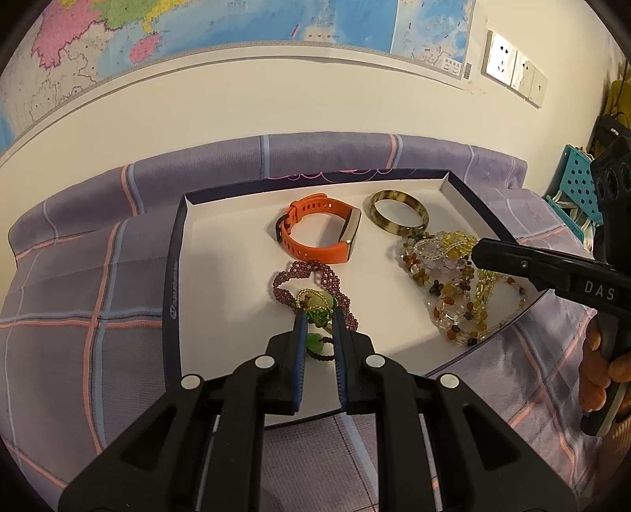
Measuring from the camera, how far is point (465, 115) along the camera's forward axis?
29.3 centimetres

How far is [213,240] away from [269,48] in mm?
204

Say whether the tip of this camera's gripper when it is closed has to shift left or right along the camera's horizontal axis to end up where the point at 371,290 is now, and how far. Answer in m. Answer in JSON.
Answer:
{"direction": "right", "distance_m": 0.039}

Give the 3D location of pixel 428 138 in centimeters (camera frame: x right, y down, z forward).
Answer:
(16.5, -17.3, 30.6)

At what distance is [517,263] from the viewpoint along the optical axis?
0.114 metres

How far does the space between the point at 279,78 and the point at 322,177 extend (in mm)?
125

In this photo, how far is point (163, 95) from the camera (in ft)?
0.580

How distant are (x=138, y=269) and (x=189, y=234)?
5.6cm

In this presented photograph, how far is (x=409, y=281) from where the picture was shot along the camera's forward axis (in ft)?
0.587

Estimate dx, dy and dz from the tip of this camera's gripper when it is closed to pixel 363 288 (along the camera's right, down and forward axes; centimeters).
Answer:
(3.3, -1.0, 4.1)

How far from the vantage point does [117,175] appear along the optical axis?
19.9 centimetres

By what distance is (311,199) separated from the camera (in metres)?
0.207

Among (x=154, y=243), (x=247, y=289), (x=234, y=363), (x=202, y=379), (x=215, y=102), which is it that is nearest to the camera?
(x=202, y=379)

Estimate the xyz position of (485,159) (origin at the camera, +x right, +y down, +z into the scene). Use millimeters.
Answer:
(307, -173, 341)

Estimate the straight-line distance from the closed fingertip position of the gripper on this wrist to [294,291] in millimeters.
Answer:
38

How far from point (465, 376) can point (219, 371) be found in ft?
0.529

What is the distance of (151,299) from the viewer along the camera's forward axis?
149 mm

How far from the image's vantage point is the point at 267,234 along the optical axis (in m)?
0.197

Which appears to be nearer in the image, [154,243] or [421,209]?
[154,243]

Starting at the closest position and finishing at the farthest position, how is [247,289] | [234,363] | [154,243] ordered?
[234,363] < [247,289] < [154,243]

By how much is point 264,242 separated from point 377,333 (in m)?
0.111

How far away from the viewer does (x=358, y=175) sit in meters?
0.228

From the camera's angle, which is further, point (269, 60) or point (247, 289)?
point (269, 60)

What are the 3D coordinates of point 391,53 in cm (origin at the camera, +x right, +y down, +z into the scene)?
(8.9, -24.2, 20.7)

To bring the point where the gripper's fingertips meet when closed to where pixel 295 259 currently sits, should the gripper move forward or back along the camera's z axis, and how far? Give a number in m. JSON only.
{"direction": "forward", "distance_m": 0.051}

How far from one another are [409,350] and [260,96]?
0.275m
